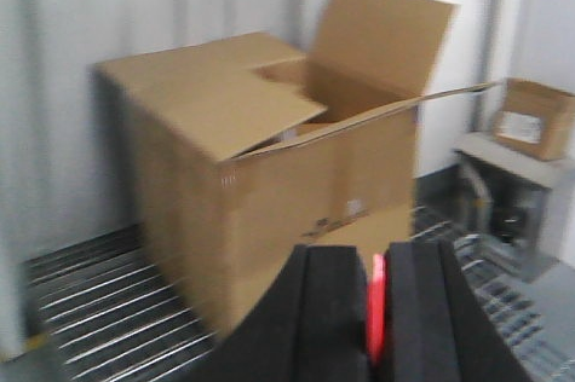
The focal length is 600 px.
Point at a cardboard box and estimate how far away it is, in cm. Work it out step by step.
Position in the image: (538, 114)
Edges: (501, 110), (571, 130)
Apparent size = √((571 - 501)² + (130 - 110)²) = 73 px
Actual size ≈ 20.3 cm
Distance from the camera = focal length × actual size / apparent size = 600 × 20.3 / 73 = 166.8 cm
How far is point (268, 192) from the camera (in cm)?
106.7
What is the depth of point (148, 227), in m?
1.38
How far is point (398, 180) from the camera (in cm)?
131.5
